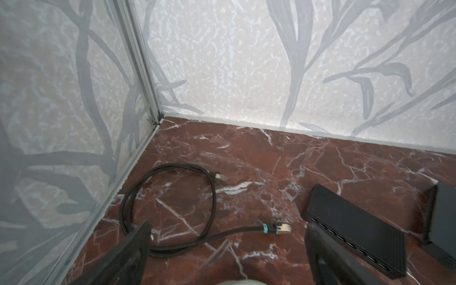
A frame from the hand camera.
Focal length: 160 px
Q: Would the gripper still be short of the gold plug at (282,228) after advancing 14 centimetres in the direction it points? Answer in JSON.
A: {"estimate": false}
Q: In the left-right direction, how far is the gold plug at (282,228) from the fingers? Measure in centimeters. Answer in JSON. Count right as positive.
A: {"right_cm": 9.1}
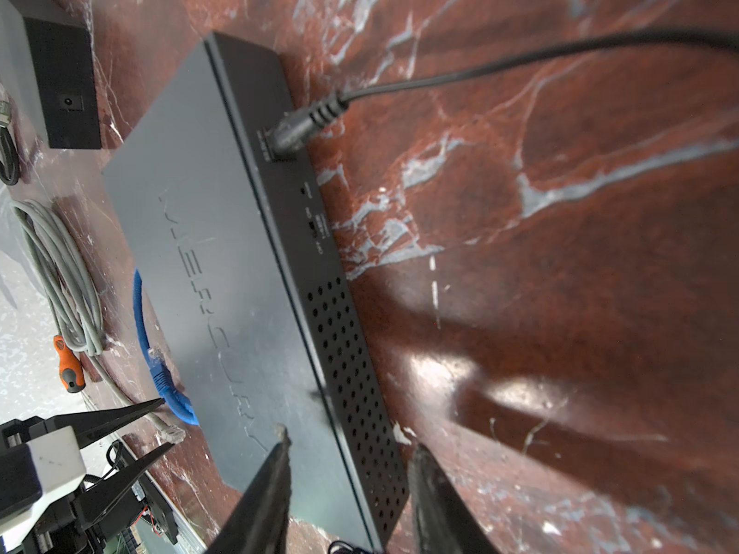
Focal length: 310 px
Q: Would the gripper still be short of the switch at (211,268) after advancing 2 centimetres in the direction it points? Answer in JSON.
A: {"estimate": true}
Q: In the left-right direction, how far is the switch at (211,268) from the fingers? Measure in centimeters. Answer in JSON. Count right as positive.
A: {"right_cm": -4.8}
